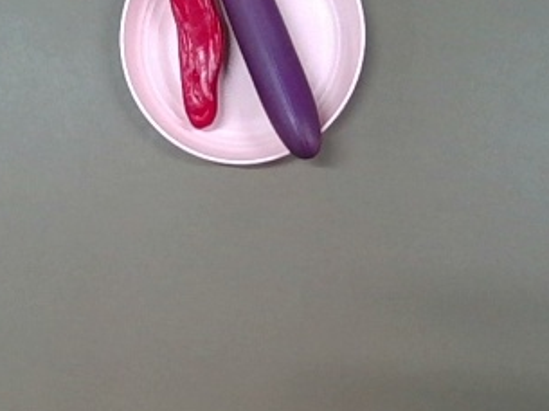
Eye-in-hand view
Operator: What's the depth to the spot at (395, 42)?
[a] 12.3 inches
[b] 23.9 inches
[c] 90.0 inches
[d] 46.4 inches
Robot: b
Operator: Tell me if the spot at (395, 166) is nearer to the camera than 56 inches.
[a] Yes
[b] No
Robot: a
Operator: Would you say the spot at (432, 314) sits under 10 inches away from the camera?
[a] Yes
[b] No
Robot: b
